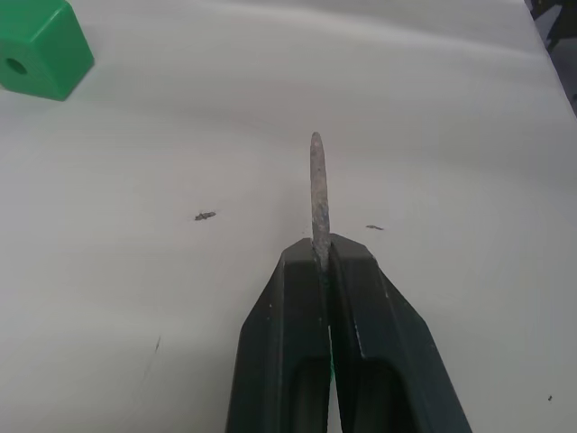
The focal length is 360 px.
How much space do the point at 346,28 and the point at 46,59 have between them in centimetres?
14.5

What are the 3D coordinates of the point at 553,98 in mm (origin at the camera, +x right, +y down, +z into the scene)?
(132, -59, 175)

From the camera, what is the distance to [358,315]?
0.207 feet

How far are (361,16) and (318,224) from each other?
0.16m

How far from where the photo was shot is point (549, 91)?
0.18 m

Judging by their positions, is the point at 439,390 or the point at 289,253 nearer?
the point at 439,390

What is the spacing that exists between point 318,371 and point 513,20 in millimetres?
250

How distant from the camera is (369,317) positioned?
0.06 m

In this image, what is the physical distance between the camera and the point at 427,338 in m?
0.06

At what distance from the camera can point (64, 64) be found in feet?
0.48

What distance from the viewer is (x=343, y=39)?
7.39 inches

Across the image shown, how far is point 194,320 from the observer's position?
10.1cm

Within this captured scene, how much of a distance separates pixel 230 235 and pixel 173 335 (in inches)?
1.41

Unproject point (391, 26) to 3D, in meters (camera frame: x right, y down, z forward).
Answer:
(0.058, -0.107, 0.198)

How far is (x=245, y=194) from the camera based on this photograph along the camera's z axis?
0.416 feet

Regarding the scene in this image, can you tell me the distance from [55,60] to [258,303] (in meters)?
0.14

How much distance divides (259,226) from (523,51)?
0.614 ft

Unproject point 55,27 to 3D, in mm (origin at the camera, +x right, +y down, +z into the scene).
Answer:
(-91, -73, 136)

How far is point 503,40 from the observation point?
0.658 ft
